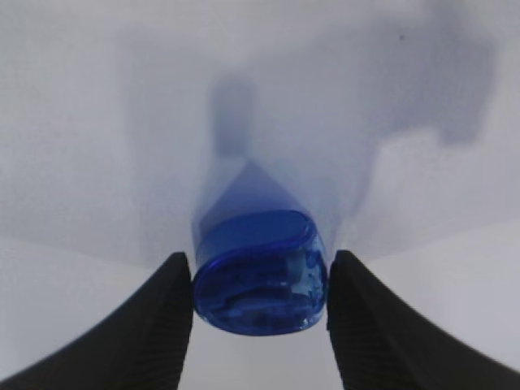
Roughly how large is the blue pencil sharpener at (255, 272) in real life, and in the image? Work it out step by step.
Real span ≈ 3.7 cm
Opposite edges: (197, 272), (327, 272)
Span in the image = 327 - 197 = 130 px
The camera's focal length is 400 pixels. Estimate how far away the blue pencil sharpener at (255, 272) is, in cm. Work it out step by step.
Depth = focal length * real span / span in the image = 400 * 3.7 / 130 = 11.4 cm
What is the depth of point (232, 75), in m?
0.10
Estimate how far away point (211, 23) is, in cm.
9.6
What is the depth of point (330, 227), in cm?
12.7
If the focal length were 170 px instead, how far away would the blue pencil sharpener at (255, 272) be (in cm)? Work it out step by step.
Depth = focal length * real span / span in the image = 170 * 3.7 / 130 = 4.8 cm
